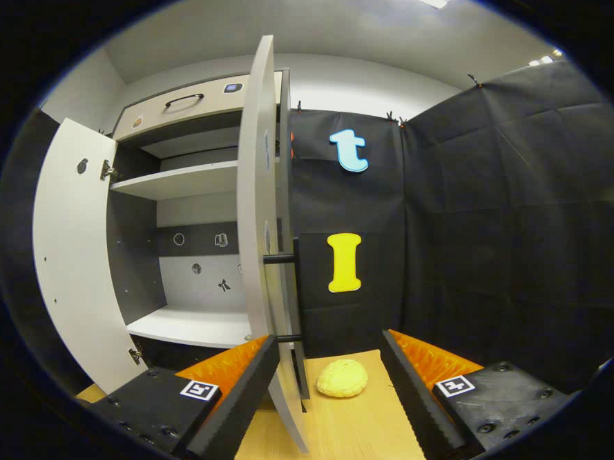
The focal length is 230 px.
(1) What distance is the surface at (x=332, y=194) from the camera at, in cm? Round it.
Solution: Approximately 106 cm.
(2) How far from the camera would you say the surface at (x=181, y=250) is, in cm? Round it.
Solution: Approximately 71 cm.
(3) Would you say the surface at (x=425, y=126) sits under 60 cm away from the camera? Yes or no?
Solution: No.
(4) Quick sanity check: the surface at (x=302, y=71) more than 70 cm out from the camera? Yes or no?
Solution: Yes.
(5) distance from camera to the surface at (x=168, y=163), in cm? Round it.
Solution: Approximately 69 cm.
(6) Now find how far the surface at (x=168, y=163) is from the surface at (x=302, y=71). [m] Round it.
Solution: Approximately 1.37 m.
